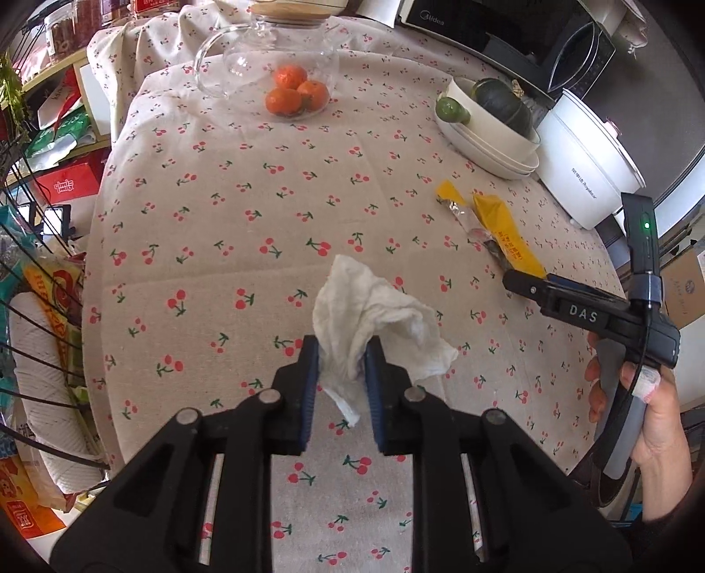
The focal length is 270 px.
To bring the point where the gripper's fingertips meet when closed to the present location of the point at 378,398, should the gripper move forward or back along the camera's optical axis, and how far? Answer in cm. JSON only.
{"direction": "back", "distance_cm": 5.2}

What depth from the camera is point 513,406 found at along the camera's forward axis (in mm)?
175

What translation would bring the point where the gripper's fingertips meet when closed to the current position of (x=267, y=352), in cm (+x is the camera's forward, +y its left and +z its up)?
(2.4, 4.4, -1.1)

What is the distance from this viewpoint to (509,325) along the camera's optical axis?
21.0 centimetres

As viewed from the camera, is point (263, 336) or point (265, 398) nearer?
point (265, 398)

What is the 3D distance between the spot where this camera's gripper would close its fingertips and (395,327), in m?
0.03

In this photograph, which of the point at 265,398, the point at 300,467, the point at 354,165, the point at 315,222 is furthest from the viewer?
the point at 354,165

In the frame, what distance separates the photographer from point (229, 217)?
0.614 feet

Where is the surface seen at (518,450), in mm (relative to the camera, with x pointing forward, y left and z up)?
(49, -47, -46)

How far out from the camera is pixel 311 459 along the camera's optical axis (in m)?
0.13

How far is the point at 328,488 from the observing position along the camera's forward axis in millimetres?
125

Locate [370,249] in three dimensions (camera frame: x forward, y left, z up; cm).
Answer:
(20.4, -2.3, 2.1)

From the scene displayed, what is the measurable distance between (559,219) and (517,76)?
0.28 meters

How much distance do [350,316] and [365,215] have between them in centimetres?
11.4

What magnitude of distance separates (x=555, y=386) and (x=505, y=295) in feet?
0.37

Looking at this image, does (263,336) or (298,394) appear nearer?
(298,394)

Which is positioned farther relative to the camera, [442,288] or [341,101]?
[341,101]

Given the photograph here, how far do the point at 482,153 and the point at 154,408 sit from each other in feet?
1.29

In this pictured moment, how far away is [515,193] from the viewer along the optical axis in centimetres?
30.7

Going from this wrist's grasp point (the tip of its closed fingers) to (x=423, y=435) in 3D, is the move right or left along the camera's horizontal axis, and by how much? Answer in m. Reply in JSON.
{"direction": "right", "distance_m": 0.022}

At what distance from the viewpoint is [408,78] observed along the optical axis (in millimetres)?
350

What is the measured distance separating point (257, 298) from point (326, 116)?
0.754 feet

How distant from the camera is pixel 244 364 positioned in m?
0.15

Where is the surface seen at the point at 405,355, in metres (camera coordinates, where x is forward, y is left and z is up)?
(0.137, -0.035, -0.042)

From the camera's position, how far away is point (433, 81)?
1.172ft

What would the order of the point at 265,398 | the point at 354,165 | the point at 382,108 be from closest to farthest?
the point at 265,398, the point at 354,165, the point at 382,108

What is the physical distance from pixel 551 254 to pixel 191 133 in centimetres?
44.0
